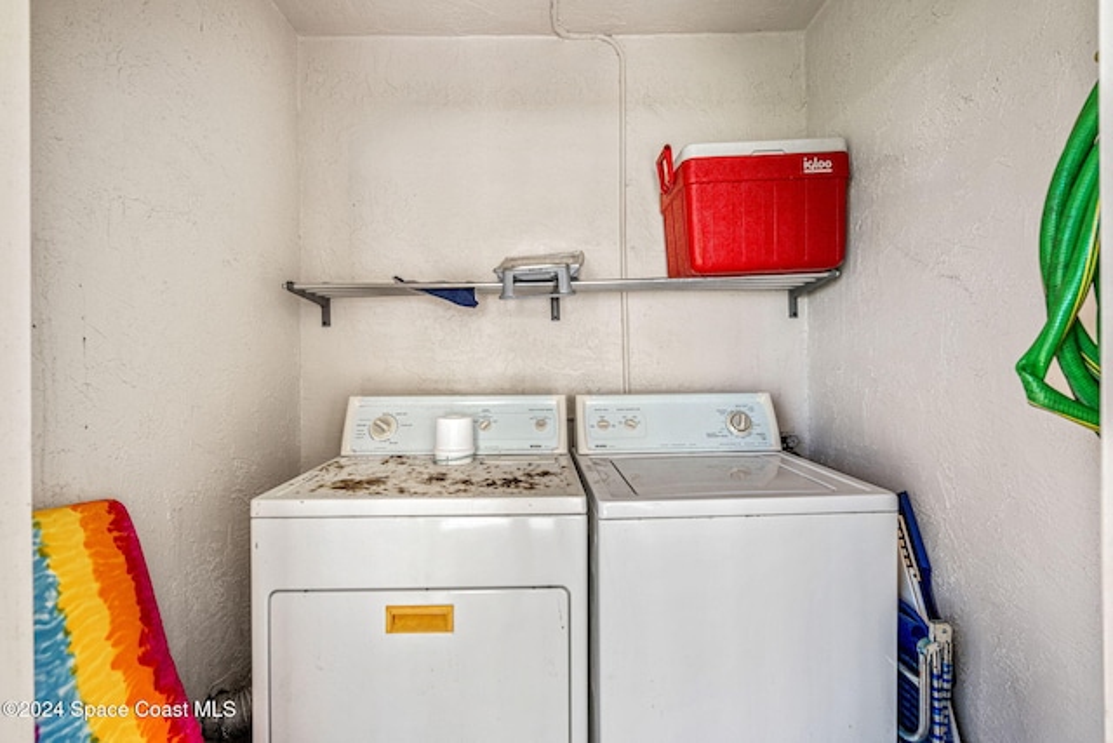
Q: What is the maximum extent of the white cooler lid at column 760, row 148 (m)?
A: about 0.50 m
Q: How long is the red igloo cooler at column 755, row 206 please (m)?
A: about 0.55 m
